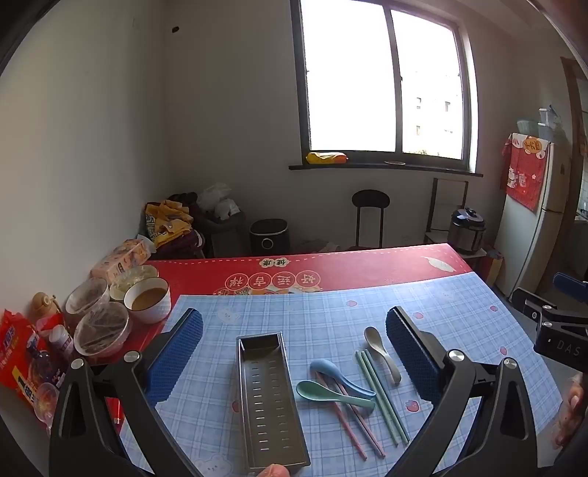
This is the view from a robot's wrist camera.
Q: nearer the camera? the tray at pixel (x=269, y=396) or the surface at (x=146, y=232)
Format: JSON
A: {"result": "tray at pixel (x=269, y=396)"}
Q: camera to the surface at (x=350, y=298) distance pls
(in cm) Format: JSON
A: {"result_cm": 57.8}
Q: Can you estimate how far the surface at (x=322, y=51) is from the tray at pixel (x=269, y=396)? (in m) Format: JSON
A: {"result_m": 1.748}
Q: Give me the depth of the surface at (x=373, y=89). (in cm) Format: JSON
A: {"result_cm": 121.4}
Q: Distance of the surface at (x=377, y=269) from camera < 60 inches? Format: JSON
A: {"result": true}
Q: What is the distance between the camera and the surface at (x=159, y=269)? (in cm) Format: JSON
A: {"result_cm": 75.1}
